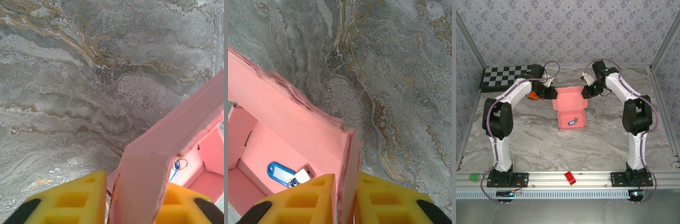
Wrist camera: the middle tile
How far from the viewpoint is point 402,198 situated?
6.5 centimetres

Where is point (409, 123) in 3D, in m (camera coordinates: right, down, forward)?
(0.067, 0.011, 0.174)

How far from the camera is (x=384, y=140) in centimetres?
18.4

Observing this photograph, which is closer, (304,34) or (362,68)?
(362,68)

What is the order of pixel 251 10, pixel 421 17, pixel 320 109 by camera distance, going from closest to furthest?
pixel 421 17 < pixel 320 109 < pixel 251 10

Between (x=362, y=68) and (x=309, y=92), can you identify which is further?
(x=309, y=92)

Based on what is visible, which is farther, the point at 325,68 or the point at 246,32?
the point at 246,32

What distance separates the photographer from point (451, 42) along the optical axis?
0.517 feet

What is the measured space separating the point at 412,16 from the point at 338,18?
0.245 feet

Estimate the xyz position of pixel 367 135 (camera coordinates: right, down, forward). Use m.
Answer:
(0.029, 0.025, 0.191)

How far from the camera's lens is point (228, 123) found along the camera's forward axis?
208 millimetres

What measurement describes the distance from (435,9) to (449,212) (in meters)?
0.185

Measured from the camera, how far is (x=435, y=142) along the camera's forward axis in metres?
0.167

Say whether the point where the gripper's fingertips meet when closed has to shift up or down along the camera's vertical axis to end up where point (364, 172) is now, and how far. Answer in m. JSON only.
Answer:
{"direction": "down", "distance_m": 0.029}

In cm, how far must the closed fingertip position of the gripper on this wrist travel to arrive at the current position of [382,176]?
10.7

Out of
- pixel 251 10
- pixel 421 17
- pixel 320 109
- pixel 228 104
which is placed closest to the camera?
pixel 421 17

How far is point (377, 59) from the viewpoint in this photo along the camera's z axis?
0.599 feet

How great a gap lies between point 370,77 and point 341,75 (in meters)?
0.032

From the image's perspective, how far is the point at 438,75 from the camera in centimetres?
16.3

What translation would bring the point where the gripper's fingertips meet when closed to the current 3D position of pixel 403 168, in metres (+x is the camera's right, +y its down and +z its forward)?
(0.061, 0.021, 0.085)

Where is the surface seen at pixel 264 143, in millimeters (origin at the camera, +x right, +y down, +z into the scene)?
(-100, 42, 242)

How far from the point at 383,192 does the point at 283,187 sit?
0.195 metres

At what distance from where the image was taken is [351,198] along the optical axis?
0.072m

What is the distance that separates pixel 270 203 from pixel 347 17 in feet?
0.614

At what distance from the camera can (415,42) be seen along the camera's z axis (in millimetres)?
169

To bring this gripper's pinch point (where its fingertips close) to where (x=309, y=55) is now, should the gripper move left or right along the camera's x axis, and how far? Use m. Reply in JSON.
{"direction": "left", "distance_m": 0.038}

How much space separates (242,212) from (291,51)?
20.0 centimetres
